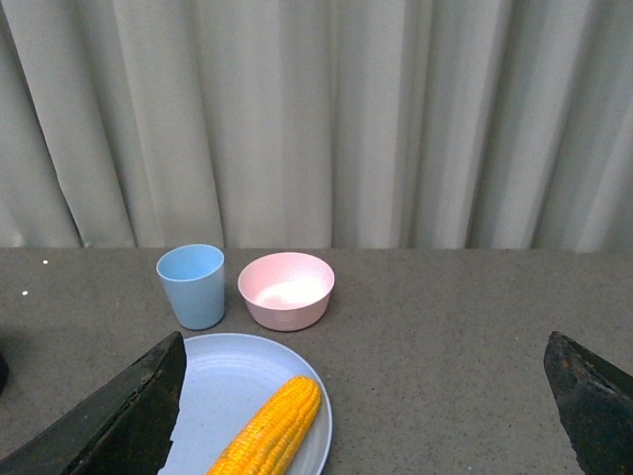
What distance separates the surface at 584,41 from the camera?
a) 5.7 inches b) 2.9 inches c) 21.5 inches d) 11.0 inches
c

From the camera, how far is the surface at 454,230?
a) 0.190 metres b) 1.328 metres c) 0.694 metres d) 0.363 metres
c

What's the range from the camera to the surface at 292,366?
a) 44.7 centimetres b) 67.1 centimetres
a

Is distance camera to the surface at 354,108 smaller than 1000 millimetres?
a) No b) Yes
b

